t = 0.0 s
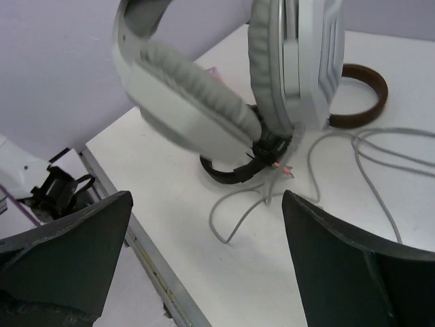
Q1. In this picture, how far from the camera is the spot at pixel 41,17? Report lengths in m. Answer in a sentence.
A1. The distance between the lens and the spot at pixel 41,17 is 0.609 m.

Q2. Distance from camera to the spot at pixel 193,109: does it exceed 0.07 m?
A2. yes

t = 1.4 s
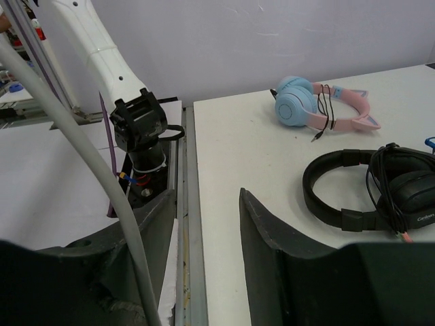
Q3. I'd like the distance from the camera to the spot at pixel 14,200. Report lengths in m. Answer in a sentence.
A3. Looking through the camera, the spot at pixel 14,200 is about 0.515 m away.

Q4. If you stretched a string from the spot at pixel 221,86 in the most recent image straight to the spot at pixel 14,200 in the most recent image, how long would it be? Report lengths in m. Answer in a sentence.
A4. From the spot at pixel 221,86 in the most recent image to the spot at pixel 14,200 in the most recent image it is 0.558 m.

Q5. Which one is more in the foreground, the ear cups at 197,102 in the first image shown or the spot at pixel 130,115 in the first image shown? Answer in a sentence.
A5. Measured from the camera, the closer of the ear cups at 197,102 in the first image shown and the spot at pixel 130,115 in the first image shown is the ear cups at 197,102 in the first image shown.

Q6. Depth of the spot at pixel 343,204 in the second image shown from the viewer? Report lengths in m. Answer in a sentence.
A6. In camera coordinates, the spot at pixel 343,204 in the second image shown has a depth of 0.400 m.

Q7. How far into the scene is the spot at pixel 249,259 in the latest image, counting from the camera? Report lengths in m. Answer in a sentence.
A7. Looking through the camera, the spot at pixel 249,259 in the latest image is about 0.109 m away.

